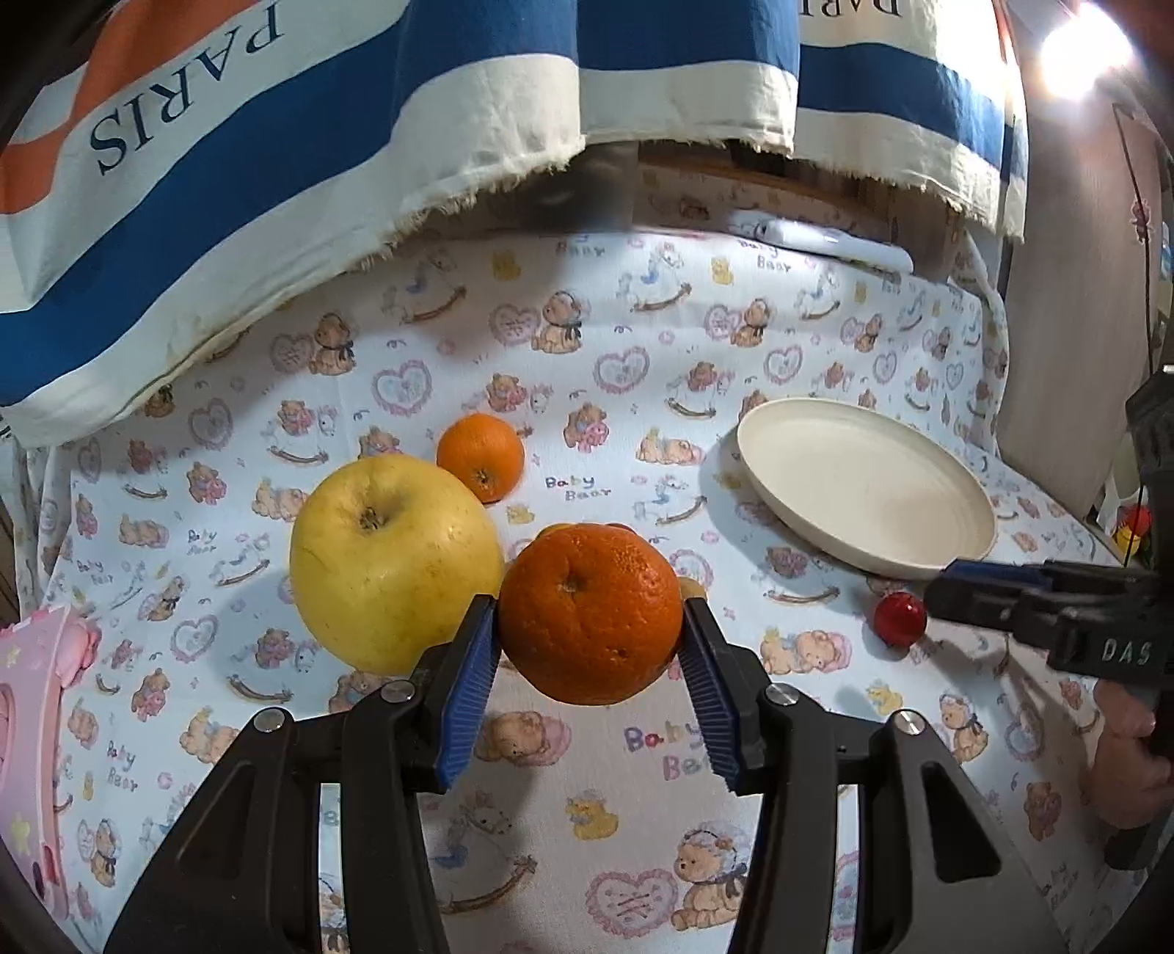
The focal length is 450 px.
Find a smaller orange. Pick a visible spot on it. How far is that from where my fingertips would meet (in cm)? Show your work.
Where the fingertips would meet: at (583, 607), depth ≈ 13.1 cm
Smaller orange: at (480, 455), depth ≈ 23.9 cm
Forward = object depth − fingertip depth = 23.9 − 13.1 = 10.8 cm
Right of the fingertips ≈ -5.6 cm
Down from the fingertips ≈ -5.4 cm
Distance = √(forward² + right² + down²) = √(10.8² + (-5.6)² + (-5.4)²) = 13.3 cm
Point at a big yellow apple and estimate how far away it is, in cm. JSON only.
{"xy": [391, 556], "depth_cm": 13.2}
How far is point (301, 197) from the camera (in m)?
0.137
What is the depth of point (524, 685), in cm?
16.8
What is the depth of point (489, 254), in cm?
22.0
